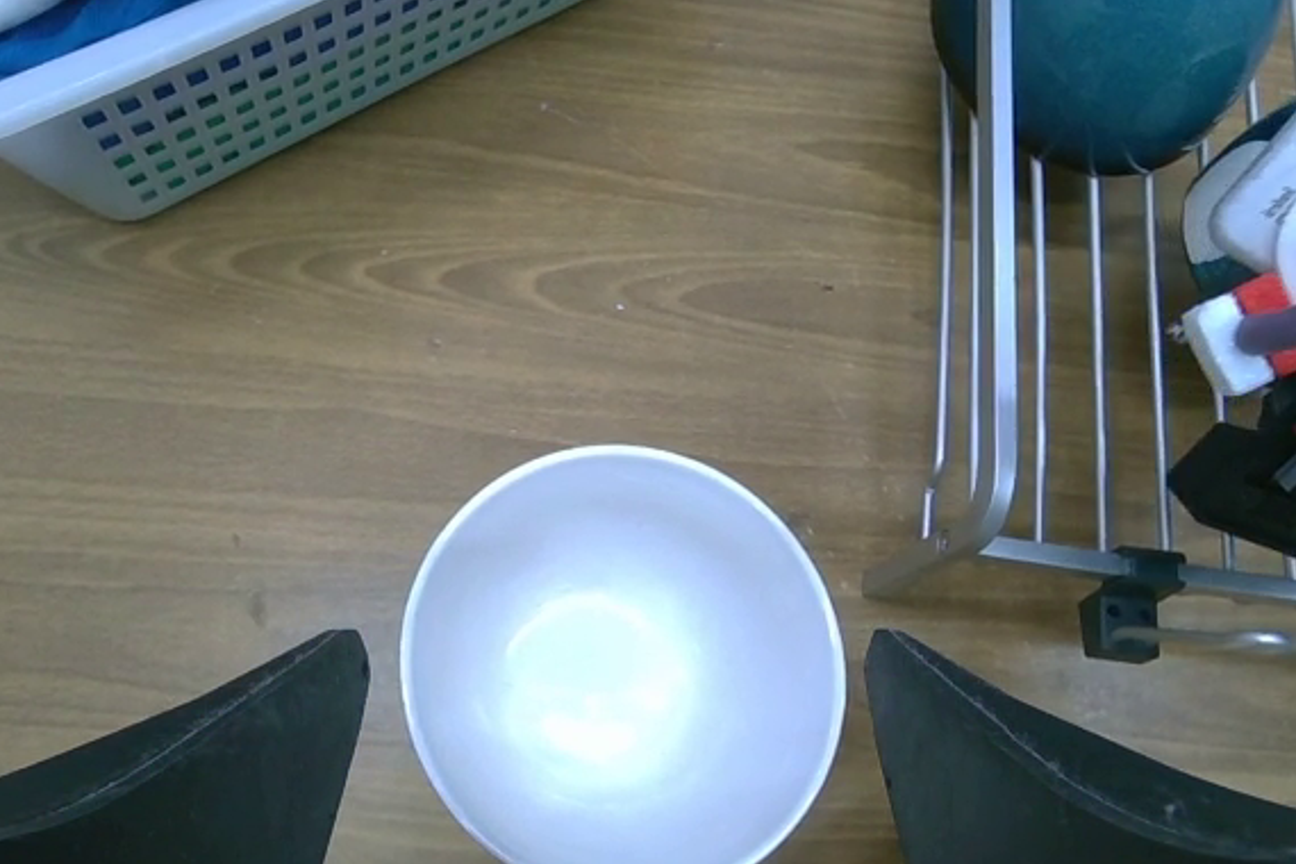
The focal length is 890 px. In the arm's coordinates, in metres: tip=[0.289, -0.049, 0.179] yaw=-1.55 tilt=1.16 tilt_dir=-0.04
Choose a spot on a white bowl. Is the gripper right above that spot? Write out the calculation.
White bowl: pixel (628, 680)
Where the gripper would land: (573, 726)
Gap right in the image ≈ 0.017 m
Gap up in the image ≈ 0.014 m
Image right, in the arm's axes = (cos(yaw), sin(yaw)) = (cos(-1.55), sin(-1.55)) = (0.021, -1.000)
Image up, in the arm's axes = (-sin(yaw), cos(yaw)) = (1.000, 0.021)
Move = gap right × image right + gap up × image up = 0.017 × (0.021, -1.000) + 0.014 × (1.000, 0.021) = (0.014, -0.017) m
New position = tip + move = (0.289, -0.049) + (0.014, -0.017) = (0.303, -0.066) m
Length of the move = √(0.014² + (-0.017)²) = 0.022 m
Lined up (within 0.02 m)? 0.022 ≥ 0.02, so no
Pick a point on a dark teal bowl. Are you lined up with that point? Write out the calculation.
Dark teal bowl: pixel (1128, 71)
Where the gripper would land: (573, 726)
Gap right in the image ≈ 0.178 m
Gap up in the image ≈ 0.210 m
Image right, in the arm's axes = (cos(yaw), sin(yaw)) = (cos(-1.55), sin(-1.55)) = (0.021, -1.000)
Image up, in the arm's axes = (-sin(yaw), cos(yaw)) = (1.000, 0.021)
Move = gap right × image right + gap up × image up = 0.178 × (0.021, -1.000) + 0.210 × (1.000, 0.021) = (0.214, -0.174) m
New position = tip + move = (0.289, -0.049) + (0.214, -0.174) = (0.503, -0.223) m
Length of the move = √(0.214² + (-0.174)²) = 0.276 m
Lined up (within 0.02 m)? 0.276 ≥ 0.02, so no
